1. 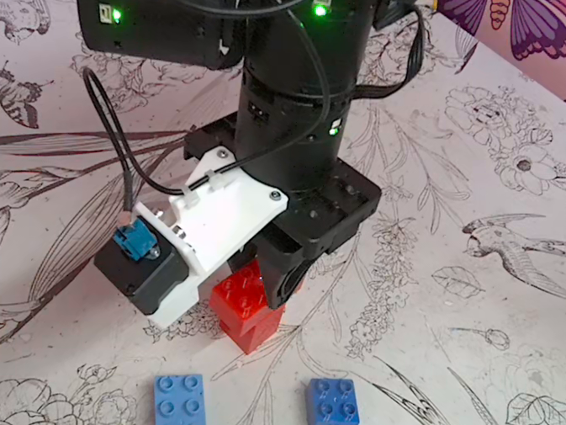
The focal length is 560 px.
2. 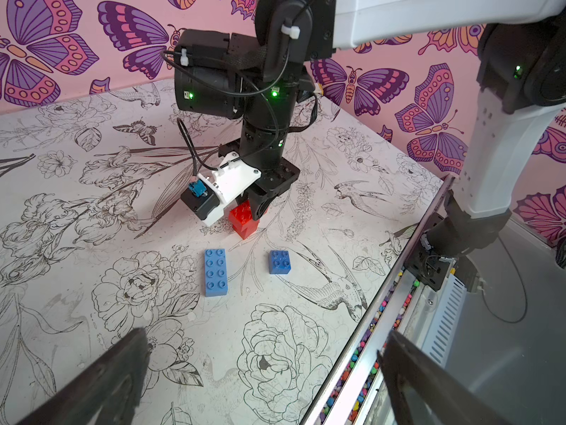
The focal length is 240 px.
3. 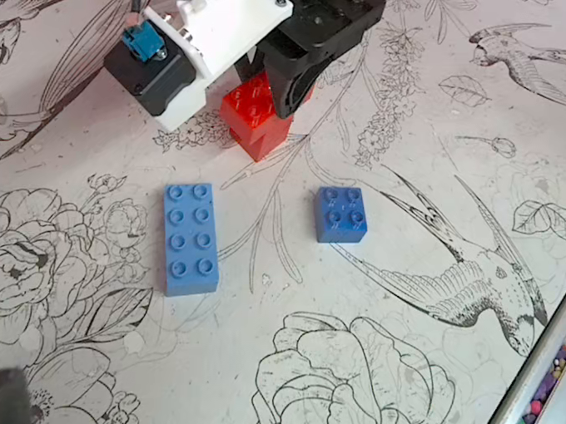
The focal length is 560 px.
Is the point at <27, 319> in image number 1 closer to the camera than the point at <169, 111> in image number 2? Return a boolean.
True
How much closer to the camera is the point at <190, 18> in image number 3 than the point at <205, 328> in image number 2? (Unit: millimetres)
56
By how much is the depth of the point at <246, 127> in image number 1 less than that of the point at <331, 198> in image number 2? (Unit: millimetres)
241
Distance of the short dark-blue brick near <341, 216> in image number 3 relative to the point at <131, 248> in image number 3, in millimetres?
140
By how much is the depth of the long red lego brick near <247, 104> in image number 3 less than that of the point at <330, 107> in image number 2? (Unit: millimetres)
400
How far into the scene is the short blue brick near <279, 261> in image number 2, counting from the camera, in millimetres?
388
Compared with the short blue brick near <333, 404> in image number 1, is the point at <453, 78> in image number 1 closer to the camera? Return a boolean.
False
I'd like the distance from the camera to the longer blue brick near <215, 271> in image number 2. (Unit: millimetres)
352
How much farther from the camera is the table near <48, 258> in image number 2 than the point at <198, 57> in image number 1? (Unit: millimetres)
50
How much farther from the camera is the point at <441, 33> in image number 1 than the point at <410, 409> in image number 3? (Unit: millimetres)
423
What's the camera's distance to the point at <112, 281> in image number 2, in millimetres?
320
